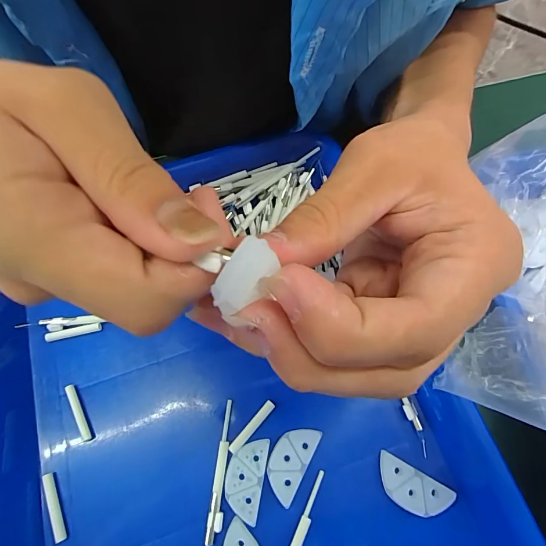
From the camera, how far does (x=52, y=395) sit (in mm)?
218

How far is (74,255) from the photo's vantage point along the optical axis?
0.297ft

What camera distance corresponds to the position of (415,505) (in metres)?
0.185

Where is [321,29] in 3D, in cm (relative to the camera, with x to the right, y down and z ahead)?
(2.0, -9.8, 14.8)

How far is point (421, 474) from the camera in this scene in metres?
0.190

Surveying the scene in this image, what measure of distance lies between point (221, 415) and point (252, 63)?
8.36 inches

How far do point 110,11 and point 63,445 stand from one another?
0.795 ft

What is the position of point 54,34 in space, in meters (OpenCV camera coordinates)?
(-0.109, -0.118, 0.181)

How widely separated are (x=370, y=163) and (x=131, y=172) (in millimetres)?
73

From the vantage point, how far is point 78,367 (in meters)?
0.224

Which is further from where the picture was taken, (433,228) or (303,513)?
(303,513)

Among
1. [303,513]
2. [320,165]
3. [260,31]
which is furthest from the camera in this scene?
[320,165]

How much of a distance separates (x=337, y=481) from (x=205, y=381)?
0.091 meters

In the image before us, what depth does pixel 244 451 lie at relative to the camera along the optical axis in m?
0.197

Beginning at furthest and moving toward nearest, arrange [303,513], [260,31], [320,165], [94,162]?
[320,165], [260,31], [303,513], [94,162]

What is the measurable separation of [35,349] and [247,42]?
0.230m

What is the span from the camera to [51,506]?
0.192 metres

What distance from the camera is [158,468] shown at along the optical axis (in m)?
0.203

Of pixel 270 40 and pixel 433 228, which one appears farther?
pixel 270 40

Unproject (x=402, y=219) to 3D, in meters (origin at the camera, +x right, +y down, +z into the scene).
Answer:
(0.045, -0.018, 0.126)

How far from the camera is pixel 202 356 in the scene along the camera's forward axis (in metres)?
0.223

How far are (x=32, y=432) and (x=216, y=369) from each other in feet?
0.360

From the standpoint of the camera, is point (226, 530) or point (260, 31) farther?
point (260, 31)
